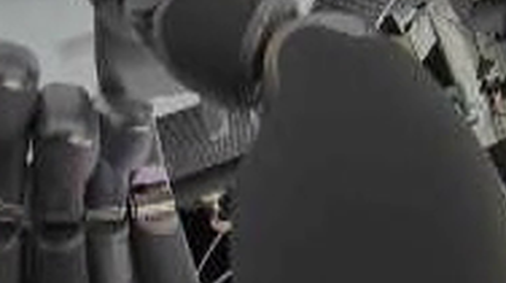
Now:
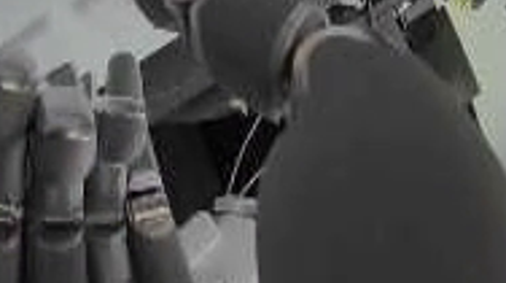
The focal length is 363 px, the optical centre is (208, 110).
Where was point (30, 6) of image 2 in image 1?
[12, 35]
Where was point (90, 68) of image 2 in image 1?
hidden
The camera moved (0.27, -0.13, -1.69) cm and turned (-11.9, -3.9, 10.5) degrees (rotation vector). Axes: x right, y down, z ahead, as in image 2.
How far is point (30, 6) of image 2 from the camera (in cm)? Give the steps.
In image 1: (12, 35)
Lens distortion: too large to triangulate
Depth by eye: about 17.1 cm
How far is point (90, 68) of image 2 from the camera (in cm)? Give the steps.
In image 1: hidden, so can't triangulate
Depth by eye: about 28.6 cm
